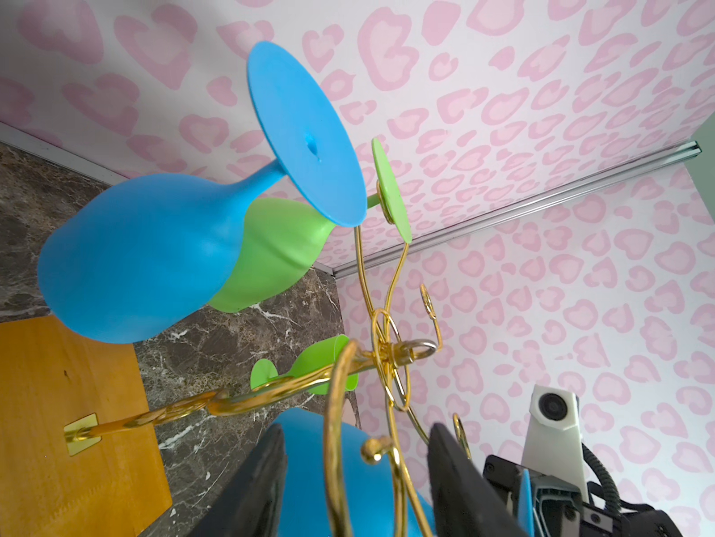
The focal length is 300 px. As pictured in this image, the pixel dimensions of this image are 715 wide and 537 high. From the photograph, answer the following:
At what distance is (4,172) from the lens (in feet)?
0.942

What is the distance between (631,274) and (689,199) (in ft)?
0.674

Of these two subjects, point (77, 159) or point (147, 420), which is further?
point (77, 159)

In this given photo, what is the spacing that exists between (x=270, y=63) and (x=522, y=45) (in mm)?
414

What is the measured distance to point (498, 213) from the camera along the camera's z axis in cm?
83.3

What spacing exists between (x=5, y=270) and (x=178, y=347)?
18.2 cm

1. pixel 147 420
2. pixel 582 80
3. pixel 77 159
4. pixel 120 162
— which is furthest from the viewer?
pixel 582 80

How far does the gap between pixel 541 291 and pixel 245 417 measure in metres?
0.753

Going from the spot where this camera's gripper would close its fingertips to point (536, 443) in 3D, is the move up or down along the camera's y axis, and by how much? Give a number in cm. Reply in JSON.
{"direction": "down", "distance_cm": 9.9}

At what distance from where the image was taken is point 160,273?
148 mm

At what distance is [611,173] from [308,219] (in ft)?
2.866

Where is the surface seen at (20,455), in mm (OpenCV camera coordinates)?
(-264, 137, 234)

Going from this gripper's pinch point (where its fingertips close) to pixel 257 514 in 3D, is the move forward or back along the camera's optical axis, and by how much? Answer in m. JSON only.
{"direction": "back", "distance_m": 0.031}

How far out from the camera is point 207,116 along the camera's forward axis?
1.200 feet

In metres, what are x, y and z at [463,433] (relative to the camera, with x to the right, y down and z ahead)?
(0.086, 0.126, 0.245)

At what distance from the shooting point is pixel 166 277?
150mm

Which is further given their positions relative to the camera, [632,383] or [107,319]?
[632,383]

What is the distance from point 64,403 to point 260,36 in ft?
1.213

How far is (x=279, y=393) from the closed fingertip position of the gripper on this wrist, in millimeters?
99

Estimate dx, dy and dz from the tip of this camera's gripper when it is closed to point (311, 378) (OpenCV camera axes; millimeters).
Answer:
(-28, 13, 89)

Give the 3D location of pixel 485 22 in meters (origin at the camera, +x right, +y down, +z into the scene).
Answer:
(0.149, -0.266, 0.347)

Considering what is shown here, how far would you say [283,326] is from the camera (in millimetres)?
627

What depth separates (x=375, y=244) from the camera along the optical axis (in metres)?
0.878

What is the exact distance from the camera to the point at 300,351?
66.3cm

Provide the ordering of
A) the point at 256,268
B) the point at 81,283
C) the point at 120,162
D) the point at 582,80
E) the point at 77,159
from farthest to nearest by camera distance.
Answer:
the point at 582,80, the point at 120,162, the point at 77,159, the point at 256,268, the point at 81,283

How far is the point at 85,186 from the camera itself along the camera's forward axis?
1.149 feet
